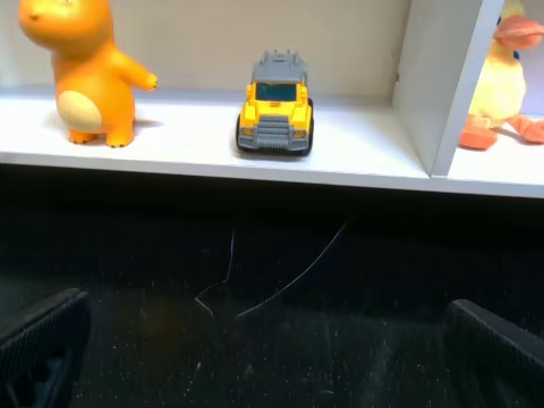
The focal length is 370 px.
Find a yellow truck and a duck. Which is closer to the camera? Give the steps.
Yellow truck: pixel (275, 113), depth ≈ 28.4 cm
Duck: pixel (498, 100), depth ≈ 31.6 cm
Compare the depths: 28.4 < 31.6
Closer to the camera: yellow truck
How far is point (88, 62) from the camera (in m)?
0.291
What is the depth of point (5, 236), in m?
0.372
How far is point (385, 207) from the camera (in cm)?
40.3
